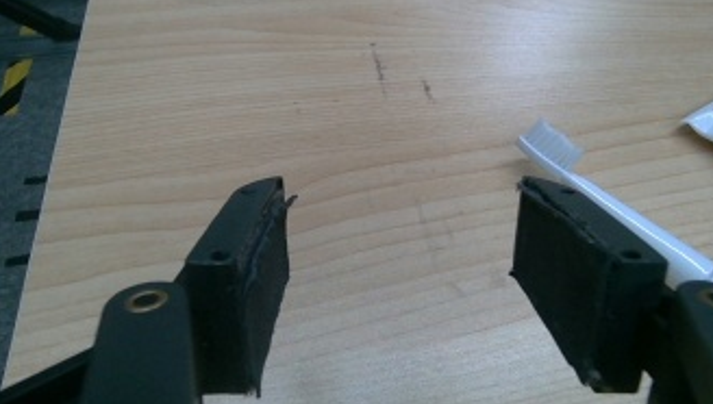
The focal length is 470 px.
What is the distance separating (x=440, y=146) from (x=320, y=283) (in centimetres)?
8.2

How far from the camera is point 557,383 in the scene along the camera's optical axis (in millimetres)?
153

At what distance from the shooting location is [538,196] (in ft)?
0.309

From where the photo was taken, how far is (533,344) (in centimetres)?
16.0

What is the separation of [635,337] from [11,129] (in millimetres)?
1227

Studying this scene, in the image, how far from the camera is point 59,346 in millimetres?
154

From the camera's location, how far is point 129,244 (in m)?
0.175

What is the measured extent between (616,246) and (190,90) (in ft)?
0.654

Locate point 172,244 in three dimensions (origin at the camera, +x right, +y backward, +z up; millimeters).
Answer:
(-69, -176, -16)

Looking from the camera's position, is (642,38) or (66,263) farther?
(642,38)

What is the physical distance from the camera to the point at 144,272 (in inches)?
6.67

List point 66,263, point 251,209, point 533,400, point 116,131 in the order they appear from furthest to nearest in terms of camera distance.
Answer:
point 116,131 > point 66,263 > point 533,400 > point 251,209

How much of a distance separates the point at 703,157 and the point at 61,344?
26.6 cm

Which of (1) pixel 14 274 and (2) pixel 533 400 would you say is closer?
(2) pixel 533 400

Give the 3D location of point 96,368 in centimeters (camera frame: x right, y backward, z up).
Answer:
(-3.0, -5.5, -1.9)

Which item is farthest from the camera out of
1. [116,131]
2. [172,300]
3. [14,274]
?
[14,274]

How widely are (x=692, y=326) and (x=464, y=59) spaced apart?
0.202 m

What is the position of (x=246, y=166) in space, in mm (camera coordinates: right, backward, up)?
(-46, -198, 15)

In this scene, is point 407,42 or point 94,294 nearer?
point 94,294

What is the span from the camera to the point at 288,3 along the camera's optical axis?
0.263 metres

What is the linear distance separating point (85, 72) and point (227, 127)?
0.267 ft

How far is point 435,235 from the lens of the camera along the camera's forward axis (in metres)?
0.182

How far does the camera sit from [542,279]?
0.305 ft
